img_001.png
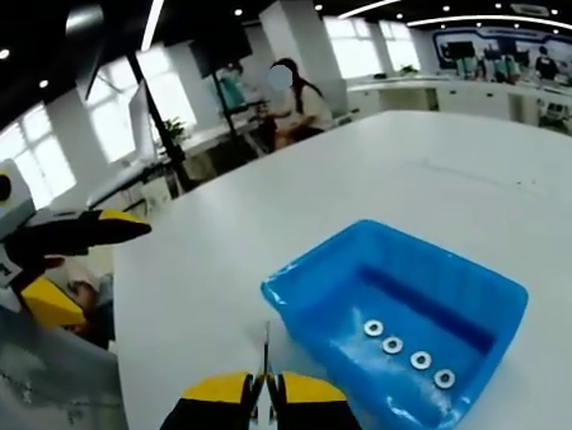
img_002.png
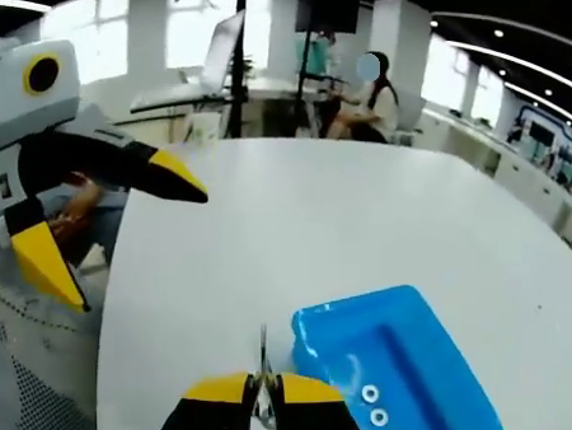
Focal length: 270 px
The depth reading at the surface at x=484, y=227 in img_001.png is 262 millimetres.
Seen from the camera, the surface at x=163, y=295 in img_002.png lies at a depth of 238 millimetres.
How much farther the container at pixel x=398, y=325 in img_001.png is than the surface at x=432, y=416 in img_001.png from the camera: 76 millimetres.
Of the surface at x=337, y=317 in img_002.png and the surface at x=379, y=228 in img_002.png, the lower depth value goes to the surface at x=337, y=317 in img_002.png.
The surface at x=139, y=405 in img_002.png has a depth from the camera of 142 millimetres.
